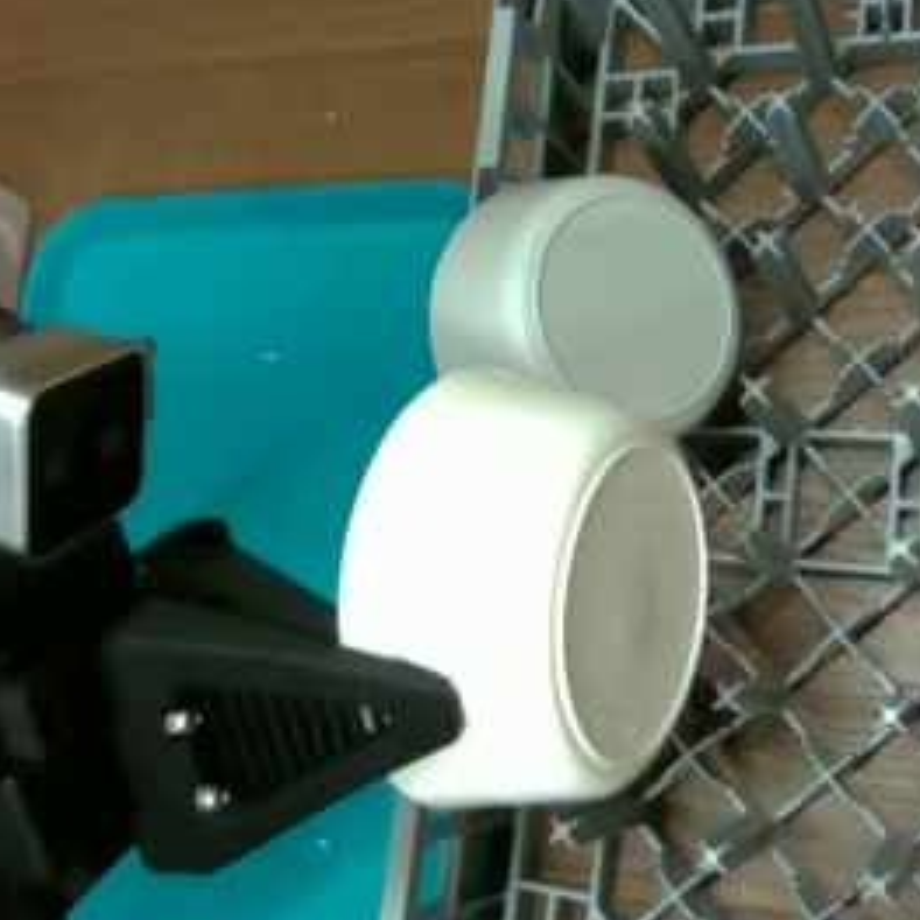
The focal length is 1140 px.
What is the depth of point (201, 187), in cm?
62.2
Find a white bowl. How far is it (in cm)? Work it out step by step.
Location: (522, 564)
Endpoints: (522, 379), (522, 802)
Size in pixels = 802 - 379 = 423 px
True size ≈ 10.0 cm
Distance from the camera = focal length × true size / size in pixels = 1140 × 10.0 / 423 = 27.0 cm
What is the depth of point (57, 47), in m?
0.69
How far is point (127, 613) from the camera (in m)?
0.26
